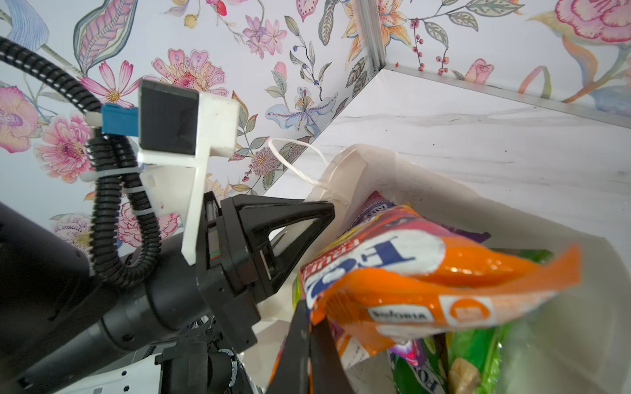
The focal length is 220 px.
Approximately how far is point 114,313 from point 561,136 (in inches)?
24.21

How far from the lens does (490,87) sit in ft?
1.607

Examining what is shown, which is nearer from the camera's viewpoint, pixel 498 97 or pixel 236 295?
pixel 236 295

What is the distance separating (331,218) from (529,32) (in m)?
0.508

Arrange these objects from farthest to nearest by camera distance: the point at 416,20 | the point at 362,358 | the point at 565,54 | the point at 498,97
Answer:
the point at 416,20, the point at 498,97, the point at 565,54, the point at 362,358

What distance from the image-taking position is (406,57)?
2.016ft

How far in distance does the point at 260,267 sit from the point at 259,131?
0.486 meters

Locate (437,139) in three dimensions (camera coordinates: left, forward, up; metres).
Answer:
(-0.278, 0.470, 0.094)

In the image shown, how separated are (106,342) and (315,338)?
132 millimetres

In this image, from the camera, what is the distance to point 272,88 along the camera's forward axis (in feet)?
1.818

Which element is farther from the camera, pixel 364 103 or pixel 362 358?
pixel 364 103

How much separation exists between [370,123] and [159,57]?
0.471 metres

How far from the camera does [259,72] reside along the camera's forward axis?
1.695ft

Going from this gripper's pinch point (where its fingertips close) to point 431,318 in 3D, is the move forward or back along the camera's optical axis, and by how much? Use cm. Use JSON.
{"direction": "back", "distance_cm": 2.5}

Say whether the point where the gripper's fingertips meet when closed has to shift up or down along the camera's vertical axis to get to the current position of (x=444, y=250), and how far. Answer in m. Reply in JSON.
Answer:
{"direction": "up", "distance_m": 0.030}

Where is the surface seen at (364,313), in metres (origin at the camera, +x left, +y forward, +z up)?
(-0.021, 0.080, -0.043)

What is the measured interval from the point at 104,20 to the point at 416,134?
0.600 metres

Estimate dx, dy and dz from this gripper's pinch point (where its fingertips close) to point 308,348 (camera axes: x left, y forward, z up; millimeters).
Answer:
(-1, -27, 4)

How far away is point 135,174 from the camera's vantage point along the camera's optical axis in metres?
0.118

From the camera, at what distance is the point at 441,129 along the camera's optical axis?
0.478m

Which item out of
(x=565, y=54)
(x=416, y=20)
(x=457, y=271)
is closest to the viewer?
(x=457, y=271)

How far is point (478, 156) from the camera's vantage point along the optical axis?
0.417 meters

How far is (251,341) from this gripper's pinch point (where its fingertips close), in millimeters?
67

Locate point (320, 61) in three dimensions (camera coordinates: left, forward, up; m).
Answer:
(-0.036, 0.595, 0.316)

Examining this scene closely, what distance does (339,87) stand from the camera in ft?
2.211

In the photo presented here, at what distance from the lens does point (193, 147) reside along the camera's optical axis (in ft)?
0.379

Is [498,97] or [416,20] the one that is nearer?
[498,97]
